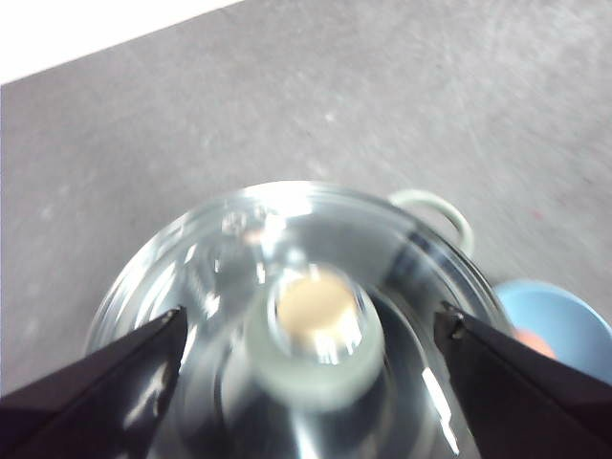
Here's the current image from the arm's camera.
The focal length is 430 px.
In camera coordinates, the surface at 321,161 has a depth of 50.2 cm.
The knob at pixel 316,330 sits 19.7 cm from the camera.
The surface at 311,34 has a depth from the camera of 63.3 cm.
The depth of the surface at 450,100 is 56.5 cm.
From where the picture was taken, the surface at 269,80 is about 57.4 cm away.
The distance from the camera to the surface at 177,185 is 47.3 cm.
